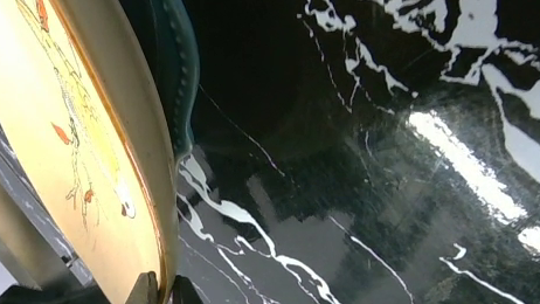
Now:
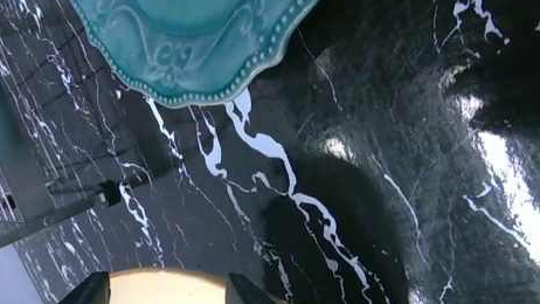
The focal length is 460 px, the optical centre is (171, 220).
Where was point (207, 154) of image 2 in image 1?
[189, 220]
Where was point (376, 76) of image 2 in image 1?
[302, 140]
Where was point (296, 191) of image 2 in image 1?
[278, 252]
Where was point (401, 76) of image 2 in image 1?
[325, 139]
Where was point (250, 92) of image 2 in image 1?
[199, 163]
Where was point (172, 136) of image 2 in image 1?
hidden
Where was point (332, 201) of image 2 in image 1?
[314, 262]
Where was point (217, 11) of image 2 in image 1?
hidden
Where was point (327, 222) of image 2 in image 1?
[318, 283]
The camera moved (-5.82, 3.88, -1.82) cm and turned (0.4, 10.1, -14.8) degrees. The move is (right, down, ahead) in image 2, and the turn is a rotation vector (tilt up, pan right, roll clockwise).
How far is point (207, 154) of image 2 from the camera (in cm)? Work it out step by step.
In image 1: (189, 220)
Lens distortion: small
With the camera's turn undone = (189, 220) rotated by (-0.4, -10.1, 14.8) degrees = (107, 217)
Shift in x = 107 - 207 = -100 px
Pixels from centre = 107 - 171 = -64 px
Depth = (focal length × move right - pixels from centre × move ahead) / shift = (460 × (-5.82) - (-64) × (-1.82)) / (-100) = (-2677.2 - 116.48) / (-100) = -2793.68 / (-100) = 27.9 cm
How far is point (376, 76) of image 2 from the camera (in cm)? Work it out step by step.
In image 1: (302, 140)
Lens distortion: small
With the camera's turn undone = (302, 140) rotated by (-0.4, -10.1, 14.8) degrees = (233, 171)
Shift in x = 233 - 376 = -143 px
Pixels from centre = 233 - 171 = 62 px
Depth = (focal length × move right - pixels from centre × move ahead) / shift = (460 × (-5.82) - 62 × (-1.82)) / (-143) = (-2677.2 - (-112.84)) / (-143) = -2564.36 / (-143) = 17.9 cm
